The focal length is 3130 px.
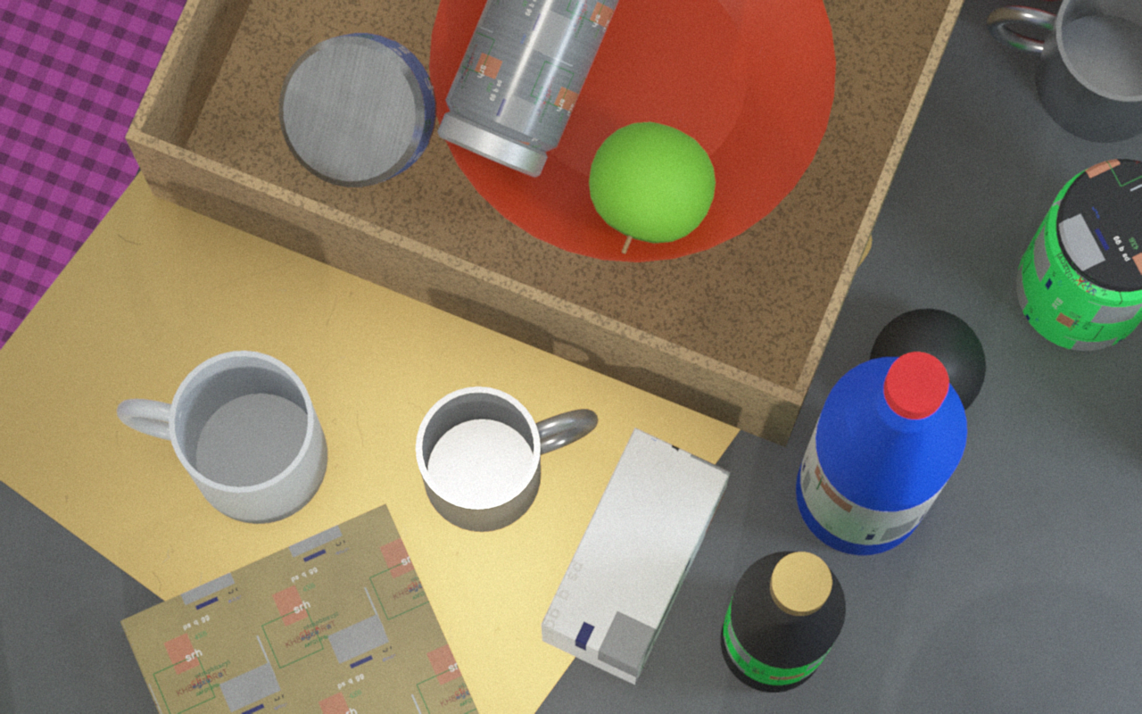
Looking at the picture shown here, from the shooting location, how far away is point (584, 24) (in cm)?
171.1

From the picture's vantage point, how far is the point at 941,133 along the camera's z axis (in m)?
1.853

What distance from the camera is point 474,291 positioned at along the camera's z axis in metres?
1.745

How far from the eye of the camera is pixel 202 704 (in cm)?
175.4

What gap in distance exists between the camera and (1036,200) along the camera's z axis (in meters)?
1.844

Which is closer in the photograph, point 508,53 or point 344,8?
point 508,53

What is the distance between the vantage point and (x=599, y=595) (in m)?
1.716

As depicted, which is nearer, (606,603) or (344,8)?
(606,603)

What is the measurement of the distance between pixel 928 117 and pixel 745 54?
129 millimetres

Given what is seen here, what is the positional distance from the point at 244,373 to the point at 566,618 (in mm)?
230

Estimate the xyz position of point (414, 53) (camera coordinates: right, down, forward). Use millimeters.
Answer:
(-93, -181, 1859)

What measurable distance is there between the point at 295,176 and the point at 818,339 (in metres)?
0.343

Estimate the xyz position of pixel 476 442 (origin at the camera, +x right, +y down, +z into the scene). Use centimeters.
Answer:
(-5.4, 4.9, 180.7)

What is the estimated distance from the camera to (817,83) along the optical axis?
178.2cm

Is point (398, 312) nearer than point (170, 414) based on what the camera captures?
No

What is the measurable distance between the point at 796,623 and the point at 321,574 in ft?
1.010

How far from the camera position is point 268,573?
1770mm
